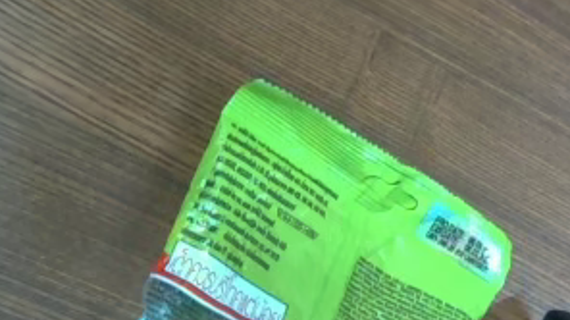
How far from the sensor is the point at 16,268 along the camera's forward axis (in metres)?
0.212

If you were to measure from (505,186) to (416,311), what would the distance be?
0.266 feet

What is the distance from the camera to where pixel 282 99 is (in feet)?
0.793

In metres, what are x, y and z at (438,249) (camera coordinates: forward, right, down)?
(0.264, 0.061, 0.036)

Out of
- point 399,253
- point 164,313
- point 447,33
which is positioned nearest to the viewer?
point 164,313

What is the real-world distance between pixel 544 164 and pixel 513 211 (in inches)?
1.15

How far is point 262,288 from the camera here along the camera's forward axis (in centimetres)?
22.6

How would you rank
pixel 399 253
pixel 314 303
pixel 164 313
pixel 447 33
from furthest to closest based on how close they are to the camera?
pixel 447 33, pixel 399 253, pixel 314 303, pixel 164 313

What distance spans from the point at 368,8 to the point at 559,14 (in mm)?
107

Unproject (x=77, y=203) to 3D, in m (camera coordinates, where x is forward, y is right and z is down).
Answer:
(0.223, -0.076, 0.016)

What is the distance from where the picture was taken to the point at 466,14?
0.986 feet

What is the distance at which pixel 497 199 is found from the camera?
29.3cm

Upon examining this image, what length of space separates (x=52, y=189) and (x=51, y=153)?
1.3 centimetres

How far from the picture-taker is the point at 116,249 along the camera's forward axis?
22.6cm

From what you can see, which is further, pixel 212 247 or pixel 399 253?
pixel 399 253

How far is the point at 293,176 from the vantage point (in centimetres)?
23.9

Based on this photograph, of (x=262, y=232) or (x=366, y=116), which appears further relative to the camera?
(x=366, y=116)

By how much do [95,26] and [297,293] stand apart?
0.126 meters

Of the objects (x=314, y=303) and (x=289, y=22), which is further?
(x=289, y=22)

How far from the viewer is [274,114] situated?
0.237 metres

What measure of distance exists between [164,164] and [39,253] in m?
0.056

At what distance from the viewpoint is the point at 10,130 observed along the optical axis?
0.217 metres

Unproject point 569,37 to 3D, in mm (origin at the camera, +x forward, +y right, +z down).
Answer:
(322, 140, -61)
